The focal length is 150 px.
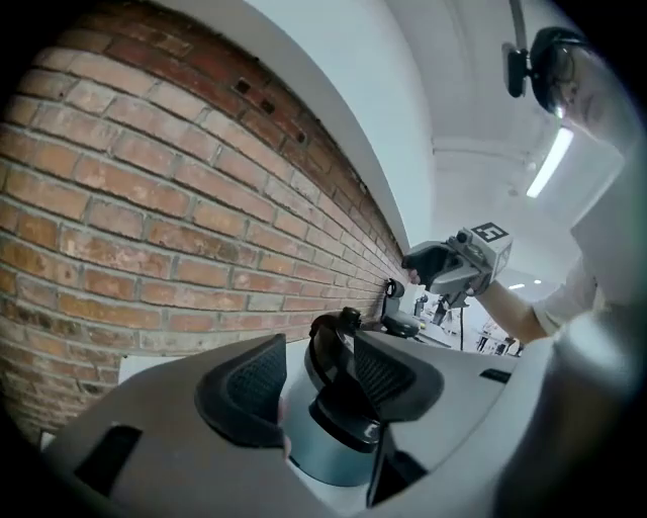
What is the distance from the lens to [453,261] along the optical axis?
0.211m

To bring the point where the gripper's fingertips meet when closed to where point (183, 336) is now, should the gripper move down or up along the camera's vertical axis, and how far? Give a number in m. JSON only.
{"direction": "down", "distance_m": 0.119}

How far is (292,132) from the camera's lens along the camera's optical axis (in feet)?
1.078

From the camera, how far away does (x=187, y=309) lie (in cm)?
25.3

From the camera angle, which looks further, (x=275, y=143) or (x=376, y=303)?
(x=376, y=303)

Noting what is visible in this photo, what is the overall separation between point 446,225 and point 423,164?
61.48 inches

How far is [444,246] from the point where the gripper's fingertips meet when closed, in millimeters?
258

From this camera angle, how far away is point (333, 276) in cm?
62.5

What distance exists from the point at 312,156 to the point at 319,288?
449 mm

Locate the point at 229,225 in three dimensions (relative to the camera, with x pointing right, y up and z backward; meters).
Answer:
(-0.184, 0.069, -0.290)

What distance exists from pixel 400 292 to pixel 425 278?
3.939 feet

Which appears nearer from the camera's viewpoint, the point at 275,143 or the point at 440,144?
the point at 275,143

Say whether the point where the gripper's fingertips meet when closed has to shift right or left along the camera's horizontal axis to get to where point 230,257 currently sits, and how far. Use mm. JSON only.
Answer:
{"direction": "left", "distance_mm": 198}

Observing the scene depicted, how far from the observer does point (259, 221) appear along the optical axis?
0.338 meters

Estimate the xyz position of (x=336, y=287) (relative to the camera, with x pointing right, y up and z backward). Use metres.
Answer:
(0.076, -0.131, -0.665)

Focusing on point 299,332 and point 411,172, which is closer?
point 299,332

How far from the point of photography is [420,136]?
2.548ft

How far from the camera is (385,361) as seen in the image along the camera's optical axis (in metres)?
0.062

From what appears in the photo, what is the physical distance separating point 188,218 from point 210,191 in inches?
2.56

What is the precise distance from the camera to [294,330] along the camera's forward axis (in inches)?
20.59

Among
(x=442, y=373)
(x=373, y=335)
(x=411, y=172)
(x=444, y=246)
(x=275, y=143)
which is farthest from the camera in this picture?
(x=411, y=172)

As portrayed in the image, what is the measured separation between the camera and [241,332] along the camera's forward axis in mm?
362

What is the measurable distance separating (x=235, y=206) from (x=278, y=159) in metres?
0.158

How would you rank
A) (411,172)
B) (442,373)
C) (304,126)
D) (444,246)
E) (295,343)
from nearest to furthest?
1. (442,373)
2. (444,246)
3. (304,126)
4. (295,343)
5. (411,172)

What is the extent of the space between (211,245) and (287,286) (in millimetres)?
243

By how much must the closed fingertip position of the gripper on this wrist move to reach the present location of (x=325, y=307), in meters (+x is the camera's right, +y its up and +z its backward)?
(0.019, -0.156, -0.529)

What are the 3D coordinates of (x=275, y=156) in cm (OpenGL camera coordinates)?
(-10.3, 24.3, -32.0)
